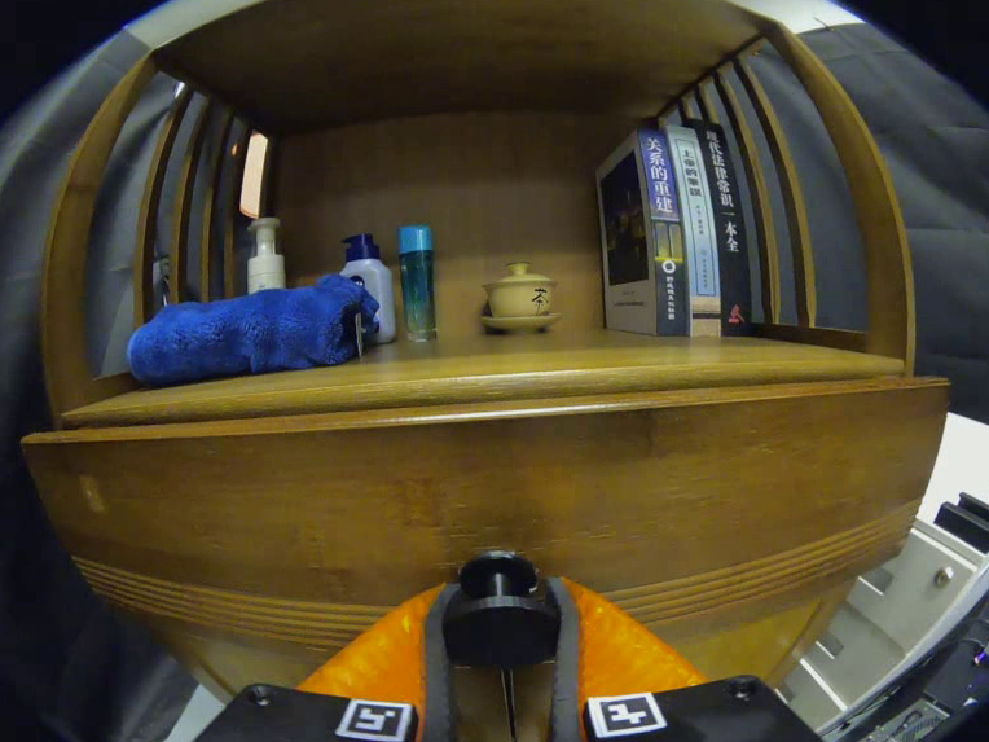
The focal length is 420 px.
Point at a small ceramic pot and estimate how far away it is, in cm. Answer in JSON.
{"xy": [523, 293], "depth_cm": 41.9}
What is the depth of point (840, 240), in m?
0.677
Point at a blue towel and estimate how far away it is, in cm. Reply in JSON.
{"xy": [281, 329], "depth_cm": 22.5}
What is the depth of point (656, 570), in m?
0.165
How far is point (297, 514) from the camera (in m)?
0.148
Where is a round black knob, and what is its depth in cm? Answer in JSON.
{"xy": [500, 627], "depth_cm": 11.0}
